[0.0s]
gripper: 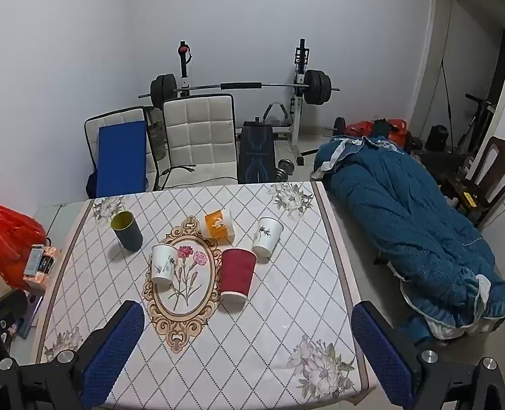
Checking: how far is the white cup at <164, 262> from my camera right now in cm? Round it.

58 centimeters

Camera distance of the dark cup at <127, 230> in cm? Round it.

61 centimeters

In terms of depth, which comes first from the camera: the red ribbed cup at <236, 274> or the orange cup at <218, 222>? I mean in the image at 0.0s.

the red ribbed cup

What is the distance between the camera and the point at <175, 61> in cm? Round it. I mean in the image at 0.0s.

196 centimeters

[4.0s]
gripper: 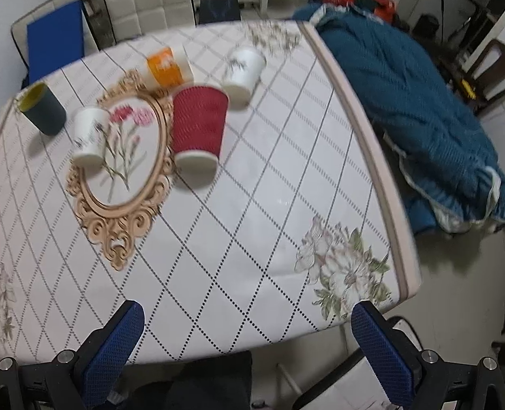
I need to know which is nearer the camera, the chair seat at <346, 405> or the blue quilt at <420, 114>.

the chair seat

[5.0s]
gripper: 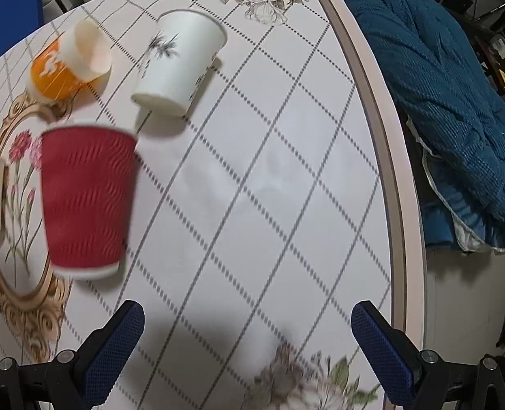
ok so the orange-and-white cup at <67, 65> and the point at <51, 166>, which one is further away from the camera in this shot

the orange-and-white cup at <67, 65>

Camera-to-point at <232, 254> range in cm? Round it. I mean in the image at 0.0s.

58 centimeters

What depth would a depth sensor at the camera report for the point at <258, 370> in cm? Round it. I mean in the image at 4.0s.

88 centimeters

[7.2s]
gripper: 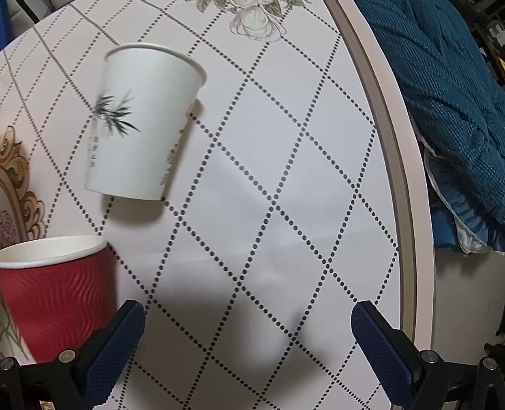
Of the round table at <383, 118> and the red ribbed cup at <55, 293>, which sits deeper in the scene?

the round table

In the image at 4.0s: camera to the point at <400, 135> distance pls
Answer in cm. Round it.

93 centimeters

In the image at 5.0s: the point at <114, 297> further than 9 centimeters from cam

yes

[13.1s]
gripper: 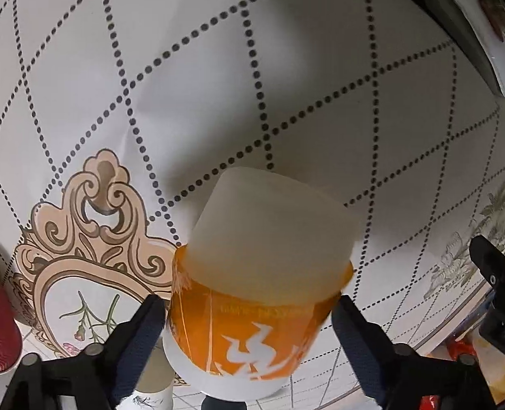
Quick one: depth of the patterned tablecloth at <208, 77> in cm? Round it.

10 centimeters

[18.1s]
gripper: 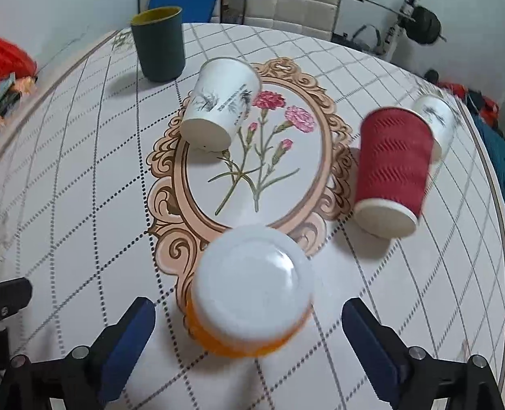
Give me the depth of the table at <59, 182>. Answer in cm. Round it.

22 centimeters

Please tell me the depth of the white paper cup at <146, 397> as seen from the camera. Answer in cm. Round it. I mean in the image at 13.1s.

15 centimeters

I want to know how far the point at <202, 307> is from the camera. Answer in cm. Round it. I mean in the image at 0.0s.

56 centimeters

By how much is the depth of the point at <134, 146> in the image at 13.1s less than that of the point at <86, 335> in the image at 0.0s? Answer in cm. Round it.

36 centimeters

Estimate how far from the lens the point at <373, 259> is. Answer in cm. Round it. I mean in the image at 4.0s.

35 centimeters

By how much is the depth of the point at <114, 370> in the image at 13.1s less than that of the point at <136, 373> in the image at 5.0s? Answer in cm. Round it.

13 centimeters

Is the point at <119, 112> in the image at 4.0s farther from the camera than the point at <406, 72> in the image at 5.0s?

no

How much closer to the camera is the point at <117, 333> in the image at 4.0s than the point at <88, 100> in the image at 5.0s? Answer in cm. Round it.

14 centimeters

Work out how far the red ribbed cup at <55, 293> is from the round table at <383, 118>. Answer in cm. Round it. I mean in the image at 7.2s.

28 centimeters

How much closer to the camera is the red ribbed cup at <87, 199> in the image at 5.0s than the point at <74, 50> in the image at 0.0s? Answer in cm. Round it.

81 centimeters

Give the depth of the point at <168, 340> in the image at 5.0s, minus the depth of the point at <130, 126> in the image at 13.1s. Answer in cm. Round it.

9 centimeters

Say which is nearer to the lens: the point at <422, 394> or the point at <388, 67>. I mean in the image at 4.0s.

the point at <422, 394>

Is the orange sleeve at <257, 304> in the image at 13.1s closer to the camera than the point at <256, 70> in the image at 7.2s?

yes

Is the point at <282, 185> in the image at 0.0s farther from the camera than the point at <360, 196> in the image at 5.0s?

yes

